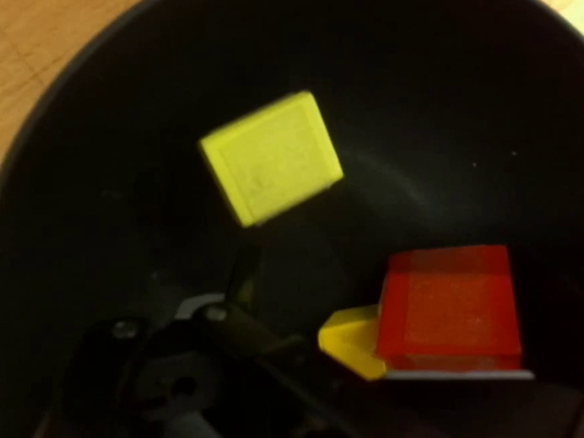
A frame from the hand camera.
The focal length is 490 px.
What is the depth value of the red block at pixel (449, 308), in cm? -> approx. 14.5 cm
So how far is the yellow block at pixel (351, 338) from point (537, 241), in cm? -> approx. 7.2 cm
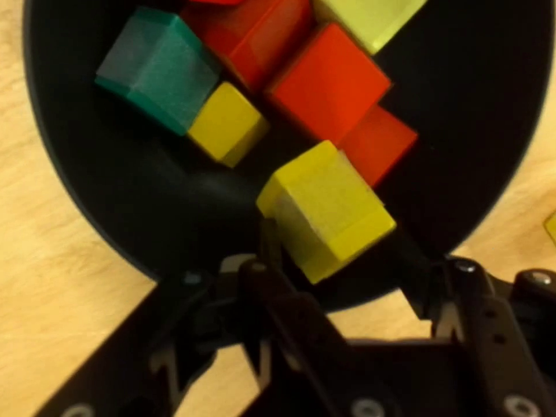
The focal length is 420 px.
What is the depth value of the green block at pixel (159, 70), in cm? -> approx. 15.3 cm
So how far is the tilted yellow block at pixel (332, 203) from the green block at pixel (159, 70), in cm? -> approx. 7.9 cm
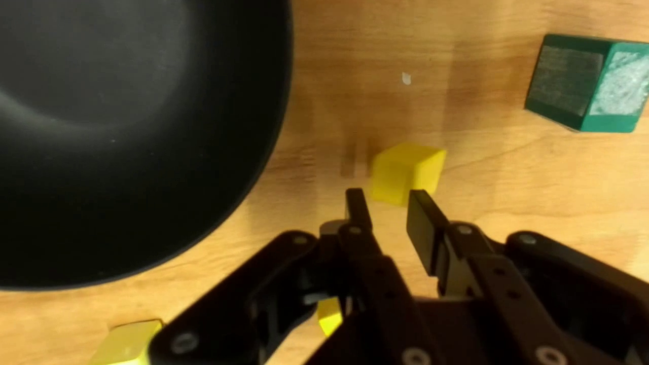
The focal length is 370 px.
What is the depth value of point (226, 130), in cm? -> approx. 14.7 cm
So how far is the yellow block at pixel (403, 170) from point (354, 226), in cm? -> approx. 5.5 cm
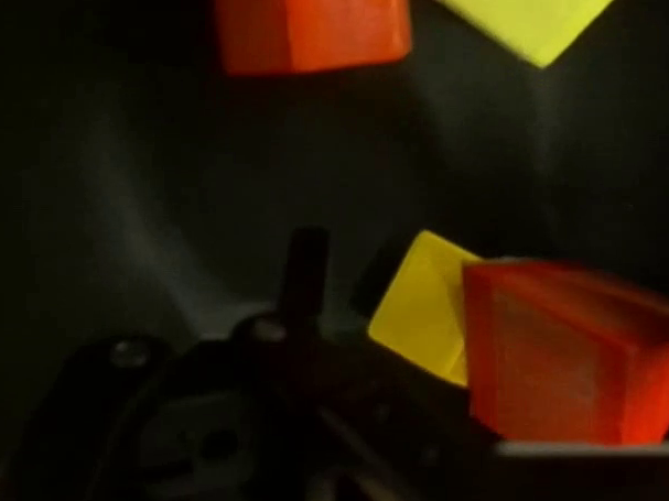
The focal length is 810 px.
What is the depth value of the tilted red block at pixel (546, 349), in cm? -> approx. 16.6 cm
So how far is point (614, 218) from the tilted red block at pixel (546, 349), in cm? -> approx. 4.0 cm
